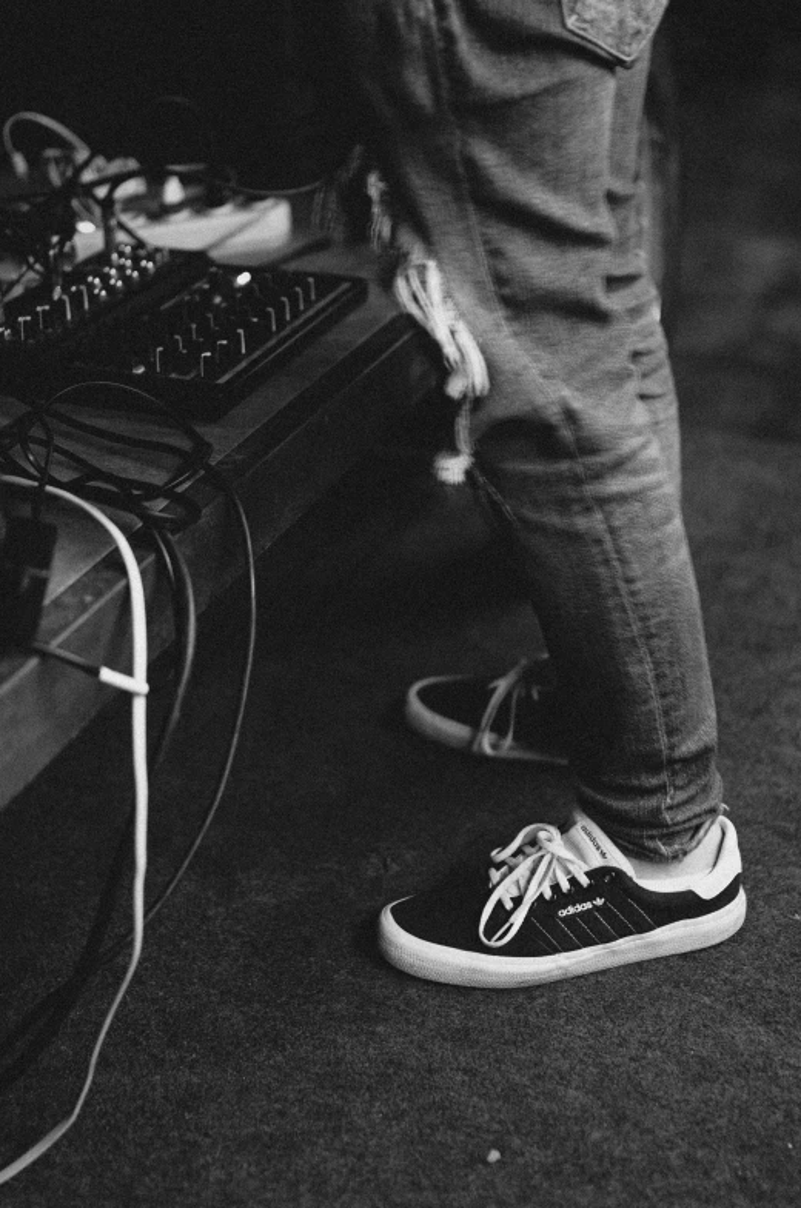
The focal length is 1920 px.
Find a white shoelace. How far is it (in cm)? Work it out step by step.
Position in the image: (529, 876)
Endpoints: (481, 937), (561, 834)
Size in pixels = sqrt((561 - 481)**2 + (937 - 834)**2) = 130 px
Real size ~ 10.1 cm
Distance = focal length * real size / size in pixels = 1920 * 10.1 / 130 = 149.2 cm
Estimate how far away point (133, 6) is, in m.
1.942
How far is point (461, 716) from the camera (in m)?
1.742
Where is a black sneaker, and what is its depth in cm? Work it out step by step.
Position in the image: (558, 913)
Endpoints: (379, 937), (740, 888)
Size in pixels = sqrt((740 - 379)**2 + (937 - 888)**2) = 364 px
Real size ~ 27.9 cm
Distance = focal length * real size / size in pixels = 1920 * 27.9 / 364 = 147.2 cm
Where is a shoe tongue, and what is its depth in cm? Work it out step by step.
Position in the image: (593, 844)
Endpoints: (572, 825), (632, 876)
Size in pixels = sqrt((632 - 572)**2 + (876 - 825)**2) = 79 px
Real size ~ 6.1 cm
Distance = focal length * real size / size in pixels = 1920 * 6.1 / 79 = 148.3 cm
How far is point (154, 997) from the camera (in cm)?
147.0
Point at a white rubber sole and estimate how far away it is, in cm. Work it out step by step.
Position in the image: (555, 964)
Endpoints: (392, 964), (740, 927)
Size in pixels = sqrt((740 - 392)**2 + (964 - 927)**2) = 350 px
Real size ~ 26.8 cm
Distance = focal length * real size / size in pixels = 1920 * 26.8 / 350 = 147.0 cm
